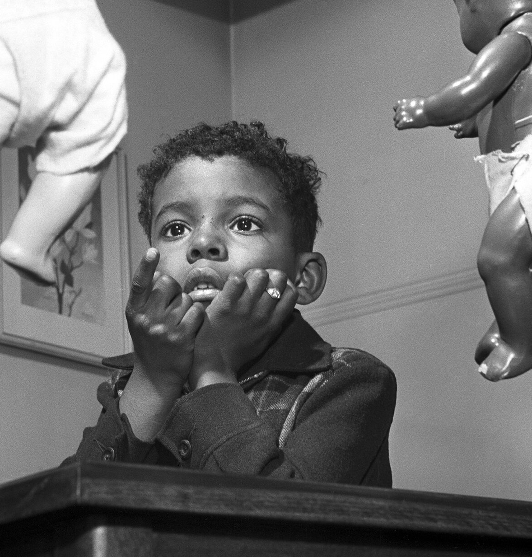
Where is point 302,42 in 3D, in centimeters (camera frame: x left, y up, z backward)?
(-7, 46, -279)

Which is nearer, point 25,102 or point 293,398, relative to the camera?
point 25,102

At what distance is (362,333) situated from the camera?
102 inches

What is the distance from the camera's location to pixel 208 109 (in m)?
2.81

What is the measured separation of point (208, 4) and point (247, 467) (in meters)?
1.98

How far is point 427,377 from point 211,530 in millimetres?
1871

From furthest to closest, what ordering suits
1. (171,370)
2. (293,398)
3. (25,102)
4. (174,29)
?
(174,29), (293,398), (171,370), (25,102)

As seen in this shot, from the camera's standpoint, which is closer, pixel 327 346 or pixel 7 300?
pixel 327 346

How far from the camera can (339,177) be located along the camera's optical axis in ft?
8.77

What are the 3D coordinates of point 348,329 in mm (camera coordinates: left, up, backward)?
(-149, -91, -2618)

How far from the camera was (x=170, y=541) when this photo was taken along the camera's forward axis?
620 mm

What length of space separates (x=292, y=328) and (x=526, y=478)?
1054 millimetres

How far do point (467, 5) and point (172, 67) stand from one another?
1814mm

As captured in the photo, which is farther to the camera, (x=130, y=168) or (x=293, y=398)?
(x=130, y=168)

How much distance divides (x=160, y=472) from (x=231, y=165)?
769 mm

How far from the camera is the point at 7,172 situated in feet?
7.69

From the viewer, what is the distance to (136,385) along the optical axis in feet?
3.42

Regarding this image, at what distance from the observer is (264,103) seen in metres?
2.83

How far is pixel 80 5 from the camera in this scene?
66 cm

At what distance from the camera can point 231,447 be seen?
1038 millimetres

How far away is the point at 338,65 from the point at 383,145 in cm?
21

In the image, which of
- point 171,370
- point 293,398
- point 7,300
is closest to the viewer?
point 171,370

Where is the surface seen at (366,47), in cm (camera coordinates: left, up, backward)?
(-19, 43, -269)
